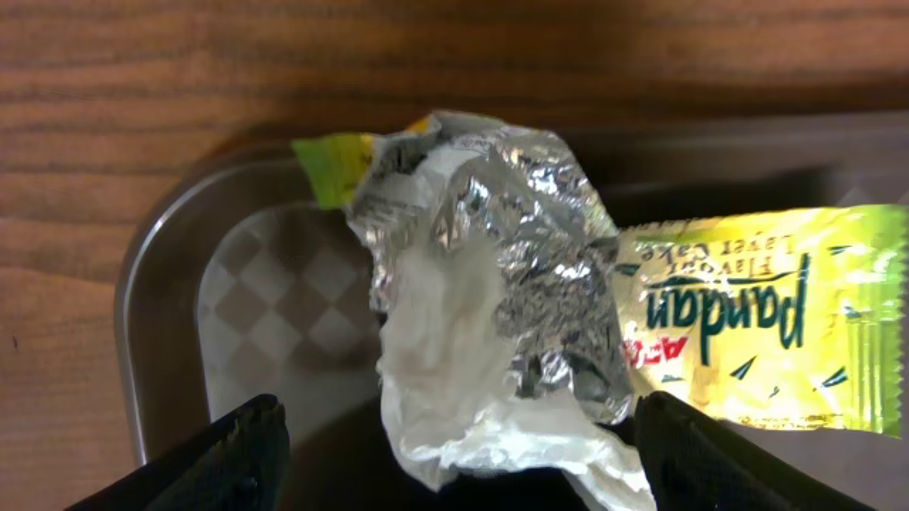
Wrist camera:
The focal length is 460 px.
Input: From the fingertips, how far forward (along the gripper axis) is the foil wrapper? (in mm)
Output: 12 millimeters.
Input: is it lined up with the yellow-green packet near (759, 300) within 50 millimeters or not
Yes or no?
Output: No.
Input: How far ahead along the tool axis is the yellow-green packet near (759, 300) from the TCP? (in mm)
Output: 31 millimeters.
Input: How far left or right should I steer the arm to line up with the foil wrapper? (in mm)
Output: Right: 4 millimeters.
